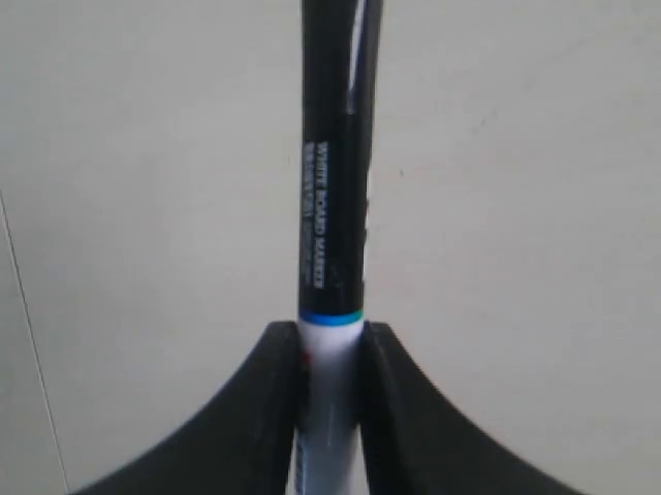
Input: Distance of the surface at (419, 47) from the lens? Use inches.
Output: 10
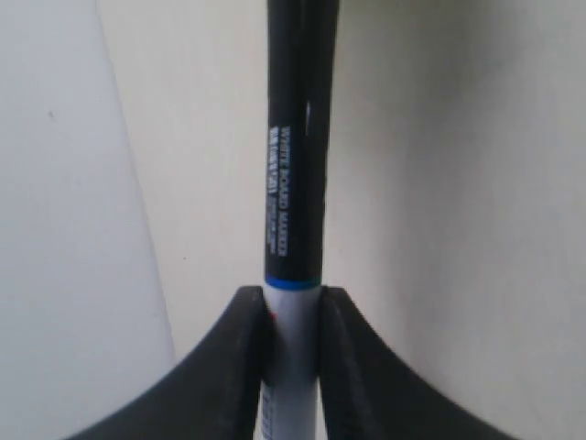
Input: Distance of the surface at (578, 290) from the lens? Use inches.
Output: 4
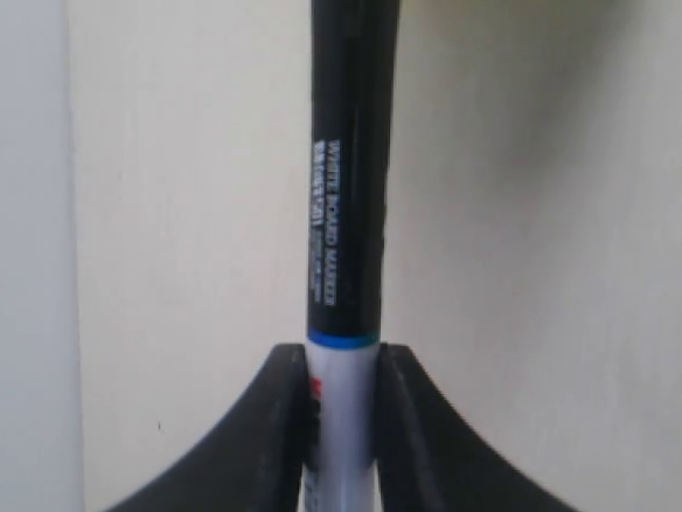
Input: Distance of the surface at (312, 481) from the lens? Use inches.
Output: 4
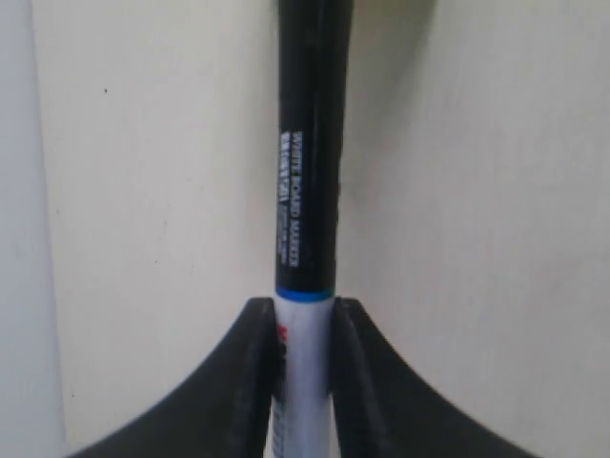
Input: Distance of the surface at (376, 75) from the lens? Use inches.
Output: 5
